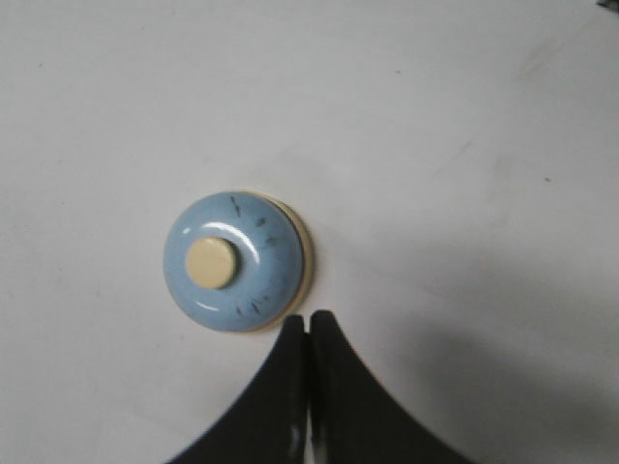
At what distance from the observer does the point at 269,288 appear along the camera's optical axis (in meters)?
0.189

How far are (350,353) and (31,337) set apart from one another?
20.4 cm

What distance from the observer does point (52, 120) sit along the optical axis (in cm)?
24.5

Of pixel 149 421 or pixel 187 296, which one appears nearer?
pixel 187 296

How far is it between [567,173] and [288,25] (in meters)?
0.142

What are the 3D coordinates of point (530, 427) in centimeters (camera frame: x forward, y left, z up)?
(19.8, -9.2, -8.5)

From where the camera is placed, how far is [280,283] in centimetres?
19.1

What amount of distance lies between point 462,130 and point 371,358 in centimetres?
10.8

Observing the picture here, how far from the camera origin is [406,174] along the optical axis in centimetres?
21.4

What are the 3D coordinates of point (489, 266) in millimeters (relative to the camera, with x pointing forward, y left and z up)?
(206, -79, -20)

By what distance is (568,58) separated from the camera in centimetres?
20.8

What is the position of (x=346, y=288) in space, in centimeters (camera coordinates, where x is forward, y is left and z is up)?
(21.4, -1.8, -3.1)

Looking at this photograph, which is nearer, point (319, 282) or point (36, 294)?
point (319, 282)

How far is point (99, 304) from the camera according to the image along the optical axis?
231mm

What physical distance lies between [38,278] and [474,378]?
210 mm

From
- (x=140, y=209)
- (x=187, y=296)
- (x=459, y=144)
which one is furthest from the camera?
(x=140, y=209)

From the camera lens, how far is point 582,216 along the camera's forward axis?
0.662 feet

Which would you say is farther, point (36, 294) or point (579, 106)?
point (36, 294)

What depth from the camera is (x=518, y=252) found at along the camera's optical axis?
20.4 cm

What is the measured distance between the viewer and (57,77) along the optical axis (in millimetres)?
247

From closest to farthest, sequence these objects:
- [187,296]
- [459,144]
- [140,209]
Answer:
[187,296]
[459,144]
[140,209]

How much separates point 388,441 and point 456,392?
154 millimetres

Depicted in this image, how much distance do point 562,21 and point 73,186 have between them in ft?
0.789
